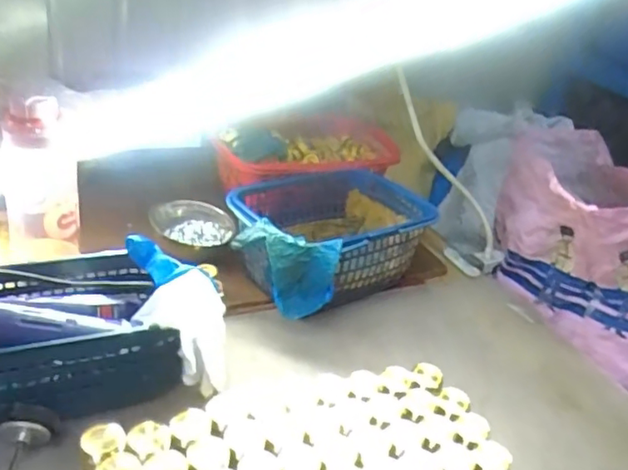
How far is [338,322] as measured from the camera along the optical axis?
0.698 meters

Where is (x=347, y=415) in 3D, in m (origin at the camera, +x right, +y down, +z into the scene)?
(0.029, 0.155, 0.500)

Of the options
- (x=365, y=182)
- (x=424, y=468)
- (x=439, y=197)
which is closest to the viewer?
(x=424, y=468)

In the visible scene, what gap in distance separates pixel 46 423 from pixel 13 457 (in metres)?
0.034

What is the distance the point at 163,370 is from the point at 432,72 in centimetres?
77.1

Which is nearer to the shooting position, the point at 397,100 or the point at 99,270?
the point at 99,270

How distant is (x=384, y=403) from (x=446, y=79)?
769 mm

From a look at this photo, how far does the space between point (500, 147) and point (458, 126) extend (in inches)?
5.67

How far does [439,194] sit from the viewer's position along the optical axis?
130.9 cm

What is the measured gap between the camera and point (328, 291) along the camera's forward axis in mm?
625

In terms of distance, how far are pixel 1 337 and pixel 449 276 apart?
1.941 feet

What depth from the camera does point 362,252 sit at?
2.213 ft

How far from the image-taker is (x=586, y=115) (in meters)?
1.232

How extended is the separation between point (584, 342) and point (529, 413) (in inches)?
7.00

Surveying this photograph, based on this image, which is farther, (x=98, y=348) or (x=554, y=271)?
(x=554, y=271)

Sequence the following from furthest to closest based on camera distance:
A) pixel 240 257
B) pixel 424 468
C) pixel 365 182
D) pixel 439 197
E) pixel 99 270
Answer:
pixel 439 197
pixel 365 182
pixel 240 257
pixel 99 270
pixel 424 468

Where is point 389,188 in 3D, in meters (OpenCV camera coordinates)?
(0.108, -0.066, 0.828)

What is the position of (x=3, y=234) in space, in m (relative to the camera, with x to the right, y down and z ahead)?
(-0.417, -0.001, 0.790)

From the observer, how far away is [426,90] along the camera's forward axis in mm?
1112

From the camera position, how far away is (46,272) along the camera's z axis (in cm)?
56.8

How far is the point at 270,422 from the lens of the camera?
48.2cm

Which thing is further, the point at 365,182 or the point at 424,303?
the point at 365,182

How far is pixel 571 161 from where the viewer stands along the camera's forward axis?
0.973 meters
